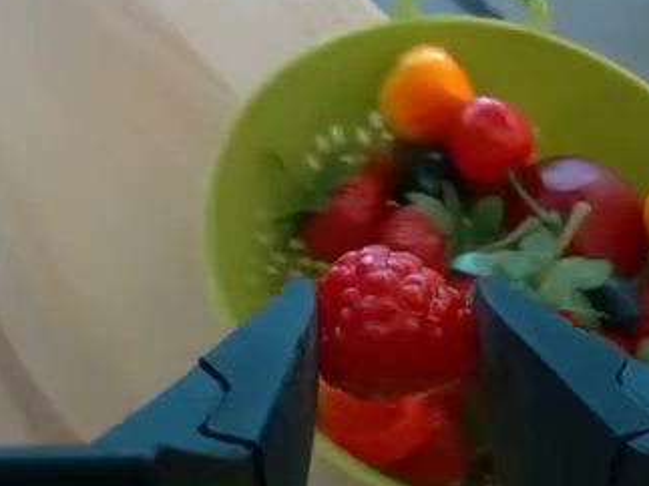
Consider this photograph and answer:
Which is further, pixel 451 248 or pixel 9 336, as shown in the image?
pixel 9 336

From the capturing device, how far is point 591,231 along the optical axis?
17.2 cm

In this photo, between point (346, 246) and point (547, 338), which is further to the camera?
point (346, 246)

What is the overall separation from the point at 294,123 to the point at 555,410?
5.54 inches

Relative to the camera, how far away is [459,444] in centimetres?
15.4

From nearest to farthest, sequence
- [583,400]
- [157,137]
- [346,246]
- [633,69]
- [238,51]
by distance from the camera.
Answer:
1. [583,400]
2. [346,246]
3. [157,137]
4. [238,51]
5. [633,69]

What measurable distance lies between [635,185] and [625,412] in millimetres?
162

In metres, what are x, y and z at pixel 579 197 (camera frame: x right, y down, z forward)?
(0.070, -0.012, 0.177)

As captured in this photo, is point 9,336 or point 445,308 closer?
point 445,308

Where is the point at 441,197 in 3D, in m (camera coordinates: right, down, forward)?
(0.034, -0.013, 0.192)

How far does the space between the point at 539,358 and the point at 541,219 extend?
3.91 inches

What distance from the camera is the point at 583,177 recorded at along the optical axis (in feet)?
0.592

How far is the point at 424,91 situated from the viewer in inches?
7.82

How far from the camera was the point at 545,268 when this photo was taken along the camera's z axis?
165mm

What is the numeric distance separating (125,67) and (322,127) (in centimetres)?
11.9

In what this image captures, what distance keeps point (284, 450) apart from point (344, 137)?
155 mm

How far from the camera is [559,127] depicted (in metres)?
0.219

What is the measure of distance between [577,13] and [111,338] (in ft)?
6.368

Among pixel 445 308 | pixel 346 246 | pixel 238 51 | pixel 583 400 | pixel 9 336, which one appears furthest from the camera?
pixel 9 336

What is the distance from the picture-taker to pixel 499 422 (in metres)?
0.096

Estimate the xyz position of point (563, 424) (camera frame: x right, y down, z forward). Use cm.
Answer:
(2.7, 2.1, 7.5)

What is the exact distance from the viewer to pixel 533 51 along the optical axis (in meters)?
0.210

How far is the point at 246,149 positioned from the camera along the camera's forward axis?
0.184 metres
